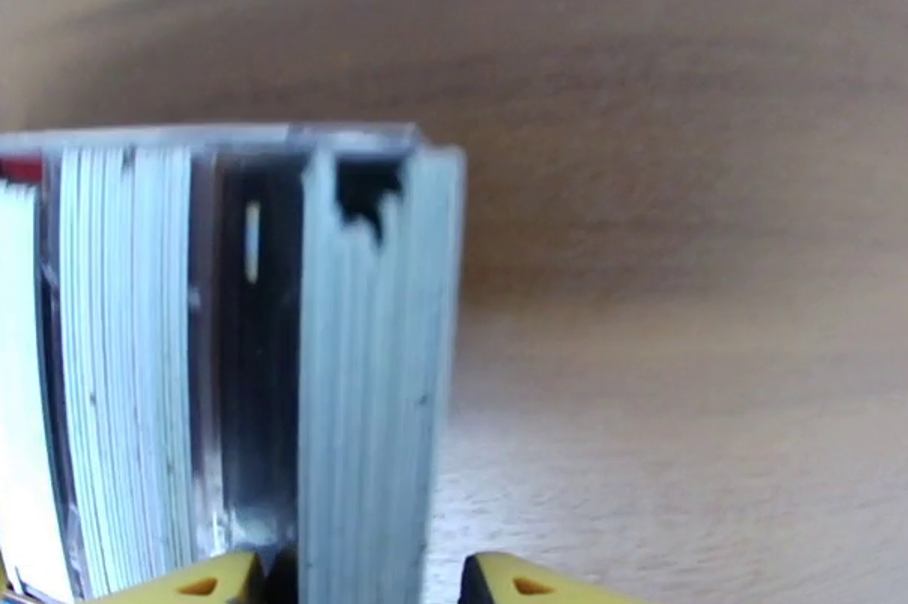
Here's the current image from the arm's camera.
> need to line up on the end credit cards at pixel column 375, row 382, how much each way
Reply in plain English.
Move the gripper 0.1 inches to the left and 1.3 inches up.
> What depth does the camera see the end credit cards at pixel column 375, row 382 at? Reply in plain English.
It's 3.1 inches away.
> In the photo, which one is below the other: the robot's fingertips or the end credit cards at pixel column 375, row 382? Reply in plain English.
In the photo, the robot's fingertips are below the end credit cards at pixel column 375, row 382.
